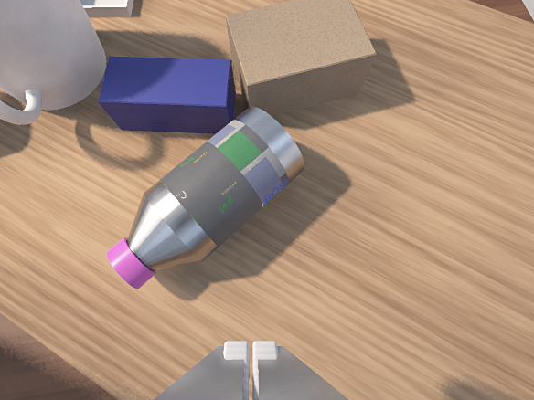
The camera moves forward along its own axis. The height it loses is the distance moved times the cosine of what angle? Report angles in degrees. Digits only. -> 16
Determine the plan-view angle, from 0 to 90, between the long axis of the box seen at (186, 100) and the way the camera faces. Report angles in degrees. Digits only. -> 88
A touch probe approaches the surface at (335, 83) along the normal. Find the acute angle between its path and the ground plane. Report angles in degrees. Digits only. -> 0
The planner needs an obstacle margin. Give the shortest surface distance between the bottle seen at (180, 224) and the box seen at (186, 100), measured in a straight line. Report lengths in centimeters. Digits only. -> 0.7
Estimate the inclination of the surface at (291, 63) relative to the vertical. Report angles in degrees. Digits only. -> 90
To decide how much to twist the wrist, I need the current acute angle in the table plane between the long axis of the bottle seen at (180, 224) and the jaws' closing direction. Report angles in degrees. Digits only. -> 42
